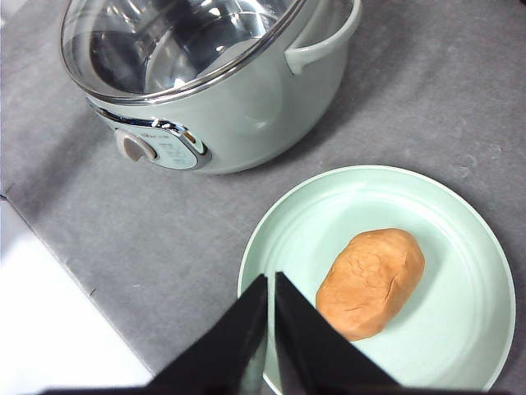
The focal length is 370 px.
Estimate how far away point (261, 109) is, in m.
0.29
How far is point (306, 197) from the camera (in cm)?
33.0
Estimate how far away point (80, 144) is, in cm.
47.8
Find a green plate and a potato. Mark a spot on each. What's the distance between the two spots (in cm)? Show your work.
Green plate: at (448, 341), depth ≈ 26.7 cm
Potato: at (373, 276), depth ≈ 25.0 cm
Gap across the image ≈ 7.6 cm
Depth gap = 26.7 − 25.0 = 1.7 cm
Straight-line distance = √(gap across the image² + depth gap²) = √(7.6² + 1.7²) = 7.8 cm
